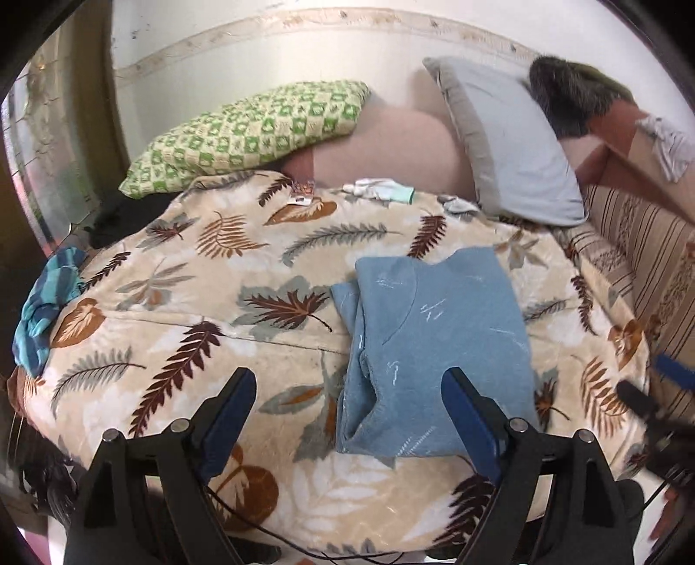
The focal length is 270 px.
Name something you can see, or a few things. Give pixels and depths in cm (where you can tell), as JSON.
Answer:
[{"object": "folded blue garment", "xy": [435, 348]}, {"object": "green checked pillow", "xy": [243, 131], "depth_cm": 51.6}]

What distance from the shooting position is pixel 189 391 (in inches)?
10.76

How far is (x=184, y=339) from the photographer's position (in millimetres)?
323

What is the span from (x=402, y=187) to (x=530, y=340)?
46.4 centimetres

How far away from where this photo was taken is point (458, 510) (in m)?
0.194

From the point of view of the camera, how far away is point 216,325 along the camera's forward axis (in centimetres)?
34.3

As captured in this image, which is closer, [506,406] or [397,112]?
[506,406]

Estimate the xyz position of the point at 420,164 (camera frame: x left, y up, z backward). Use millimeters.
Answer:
(-194, 349, -617)

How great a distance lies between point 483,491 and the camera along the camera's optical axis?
203 mm

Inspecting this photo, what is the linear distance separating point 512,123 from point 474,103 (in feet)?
0.393

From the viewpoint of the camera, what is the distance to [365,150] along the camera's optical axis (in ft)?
2.007

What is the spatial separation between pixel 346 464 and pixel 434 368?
0.482 ft

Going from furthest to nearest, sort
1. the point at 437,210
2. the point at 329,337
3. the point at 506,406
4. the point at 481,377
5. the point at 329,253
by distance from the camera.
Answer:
the point at 437,210 > the point at 329,253 > the point at 329,337 > the point at 481,377 > the point at 506,406

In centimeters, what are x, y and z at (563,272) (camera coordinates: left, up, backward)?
(-50.0, 5.9, -46.5)

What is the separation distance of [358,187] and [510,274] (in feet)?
1.355

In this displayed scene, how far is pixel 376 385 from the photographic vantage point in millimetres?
259

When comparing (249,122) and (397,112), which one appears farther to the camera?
(397,112)

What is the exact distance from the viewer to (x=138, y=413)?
0.783 feet
